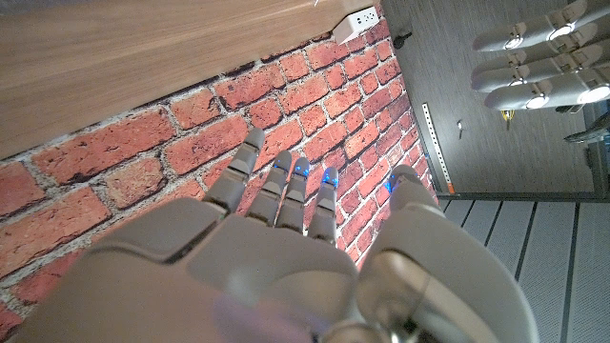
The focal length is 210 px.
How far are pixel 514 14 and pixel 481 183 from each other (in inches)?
43.97

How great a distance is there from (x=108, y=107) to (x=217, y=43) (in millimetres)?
194

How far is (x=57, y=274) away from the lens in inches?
12.71

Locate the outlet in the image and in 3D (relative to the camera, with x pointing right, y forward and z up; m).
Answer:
[357, 23], at (0.142, 0.614, 0.416)

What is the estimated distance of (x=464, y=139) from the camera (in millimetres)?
1749

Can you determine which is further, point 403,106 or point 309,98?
point 403,106

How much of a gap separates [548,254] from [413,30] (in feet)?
5.34

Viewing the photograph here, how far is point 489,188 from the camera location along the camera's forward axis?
1776 millimetres

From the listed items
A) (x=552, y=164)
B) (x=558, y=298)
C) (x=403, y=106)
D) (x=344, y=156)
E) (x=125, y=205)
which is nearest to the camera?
(x=125, y=205)

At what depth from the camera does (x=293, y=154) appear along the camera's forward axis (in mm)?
562

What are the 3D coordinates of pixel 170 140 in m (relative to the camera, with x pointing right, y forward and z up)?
(-0.269, 0.412, 0.069)

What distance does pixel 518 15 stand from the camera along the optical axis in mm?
1232

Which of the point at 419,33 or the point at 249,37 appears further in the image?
the point at 419,33

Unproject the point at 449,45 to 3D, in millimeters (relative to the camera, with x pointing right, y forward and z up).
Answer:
(1020, 1537, 896)

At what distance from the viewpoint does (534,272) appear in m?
1.17

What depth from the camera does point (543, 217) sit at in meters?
1.36

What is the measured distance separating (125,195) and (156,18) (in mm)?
283

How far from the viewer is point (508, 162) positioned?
1.59m
